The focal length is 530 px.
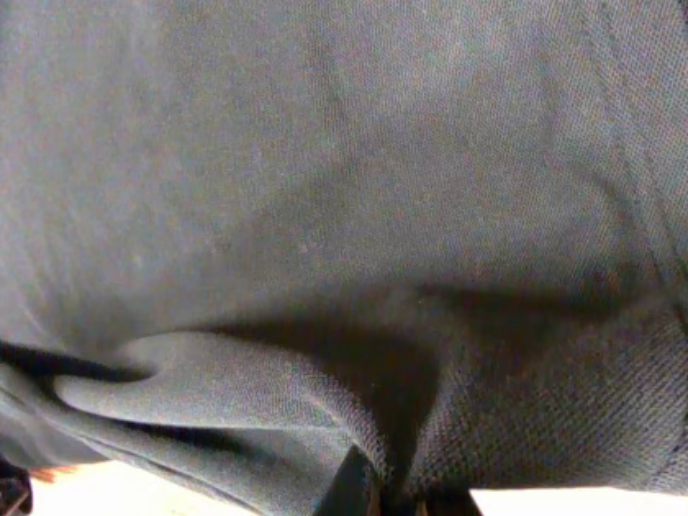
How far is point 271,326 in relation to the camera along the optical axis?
7.85 inches

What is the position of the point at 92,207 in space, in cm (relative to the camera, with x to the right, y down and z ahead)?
(-10.4, -2.1, 23.5)

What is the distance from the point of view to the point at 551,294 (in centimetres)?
14.4

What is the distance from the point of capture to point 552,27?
12.1 centimetres

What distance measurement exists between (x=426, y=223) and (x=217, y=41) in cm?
8.8

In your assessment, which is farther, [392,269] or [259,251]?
[259,251]

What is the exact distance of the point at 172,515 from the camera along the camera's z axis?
0.294 meters

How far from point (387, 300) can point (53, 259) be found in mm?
170

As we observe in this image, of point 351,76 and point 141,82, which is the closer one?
point 351,76

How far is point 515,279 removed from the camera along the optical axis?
15.0cm

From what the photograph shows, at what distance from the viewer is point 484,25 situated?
13.0 centimetres

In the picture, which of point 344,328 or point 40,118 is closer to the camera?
point 344,328

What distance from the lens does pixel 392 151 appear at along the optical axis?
156 millimetres

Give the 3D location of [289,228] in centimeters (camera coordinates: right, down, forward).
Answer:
(-1.8, -1.0, 18.6)

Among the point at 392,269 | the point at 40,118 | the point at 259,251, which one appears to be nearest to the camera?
the point at 392,269

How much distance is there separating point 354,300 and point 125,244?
0.109 meters

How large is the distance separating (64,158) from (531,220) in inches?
7.58

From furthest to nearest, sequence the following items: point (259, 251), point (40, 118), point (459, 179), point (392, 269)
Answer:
point (40, 118), point (259, 251), point (392, 269), point (459, 179)

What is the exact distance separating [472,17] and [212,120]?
96 mm

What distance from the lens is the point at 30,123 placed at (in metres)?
0.236

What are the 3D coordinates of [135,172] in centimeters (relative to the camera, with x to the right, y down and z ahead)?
(-7.9, -3.3, 21.5)

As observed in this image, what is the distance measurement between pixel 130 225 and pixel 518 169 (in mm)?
160

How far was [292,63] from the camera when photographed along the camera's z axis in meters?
0.162
